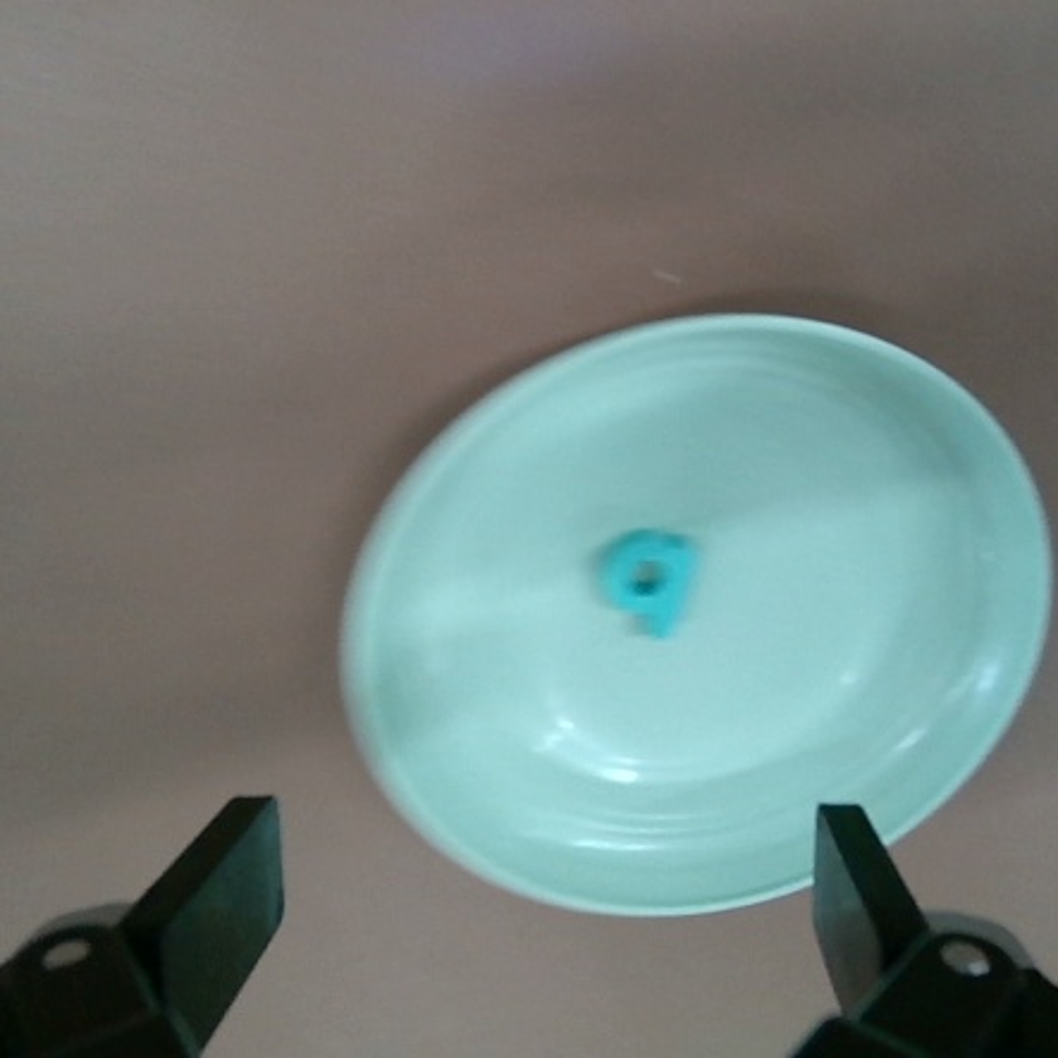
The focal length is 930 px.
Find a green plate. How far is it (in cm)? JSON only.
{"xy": [896, 700], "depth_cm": 29.5}
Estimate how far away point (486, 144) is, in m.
0.219
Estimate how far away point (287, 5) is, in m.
0.201
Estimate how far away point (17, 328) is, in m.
0.223
